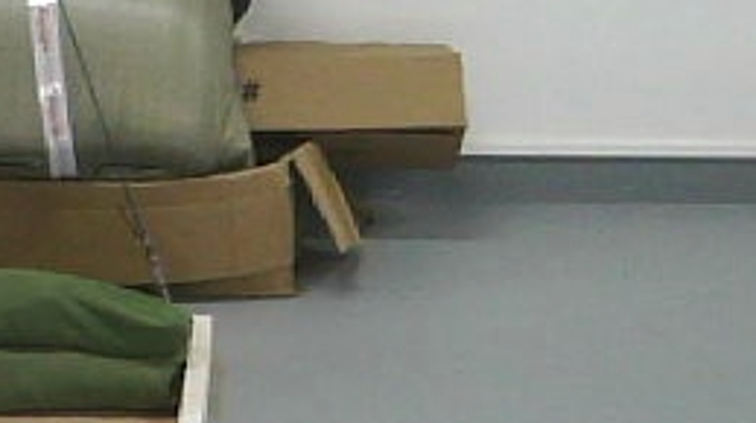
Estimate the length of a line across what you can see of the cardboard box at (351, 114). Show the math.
Real size ≈ 23.1 cm
Opposite edges: (351, 45), (351, 164)
Apparent size = 164 − 45 = 119 px
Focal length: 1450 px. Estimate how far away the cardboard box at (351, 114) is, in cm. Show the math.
Depth = focal length × real size ÷ apparent size = 1450 × 23.1 ÷ 119 = 281.5 cm
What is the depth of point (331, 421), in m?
2.199
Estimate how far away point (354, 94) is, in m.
2.779
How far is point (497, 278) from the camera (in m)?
2.746
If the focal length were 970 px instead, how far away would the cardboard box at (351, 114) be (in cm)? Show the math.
Depth = focal length × real size ÷ apparent size = 970 × 23.1 ÷ 119 = 188.3 cm
